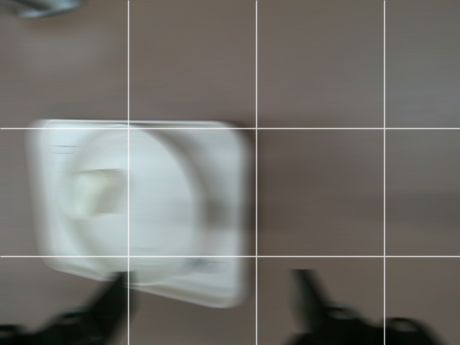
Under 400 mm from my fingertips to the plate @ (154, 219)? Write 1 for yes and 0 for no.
1

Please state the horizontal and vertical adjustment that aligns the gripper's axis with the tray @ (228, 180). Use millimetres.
9 to the right and 35 up

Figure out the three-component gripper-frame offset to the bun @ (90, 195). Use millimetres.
158 to the left, 14 up and 176 forward

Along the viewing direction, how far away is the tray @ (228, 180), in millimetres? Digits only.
308

